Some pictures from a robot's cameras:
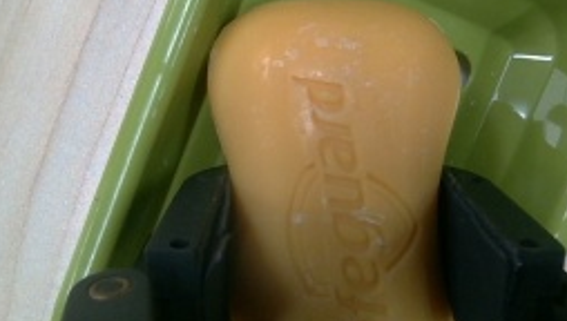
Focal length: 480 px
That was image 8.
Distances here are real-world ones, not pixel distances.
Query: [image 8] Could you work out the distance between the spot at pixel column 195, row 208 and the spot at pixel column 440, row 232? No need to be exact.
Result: 0.04 m.
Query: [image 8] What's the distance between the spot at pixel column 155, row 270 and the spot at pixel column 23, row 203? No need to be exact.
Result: 0.08 m.
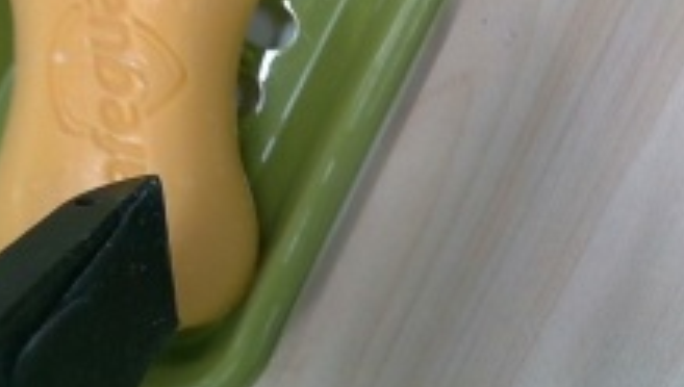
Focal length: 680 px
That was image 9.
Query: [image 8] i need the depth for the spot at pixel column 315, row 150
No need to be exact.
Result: 0.08 m.
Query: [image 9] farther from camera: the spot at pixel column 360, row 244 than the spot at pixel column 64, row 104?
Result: Yes.
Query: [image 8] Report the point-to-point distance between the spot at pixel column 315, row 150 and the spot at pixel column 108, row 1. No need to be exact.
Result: 0.08 m.
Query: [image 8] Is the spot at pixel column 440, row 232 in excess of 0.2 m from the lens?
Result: No.
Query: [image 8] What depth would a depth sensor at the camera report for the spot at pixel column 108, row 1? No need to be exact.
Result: 0.12 m.
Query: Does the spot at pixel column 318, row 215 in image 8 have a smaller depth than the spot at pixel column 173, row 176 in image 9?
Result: Yes.
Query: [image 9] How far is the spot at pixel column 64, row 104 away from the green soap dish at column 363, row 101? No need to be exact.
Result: 0.05 m.
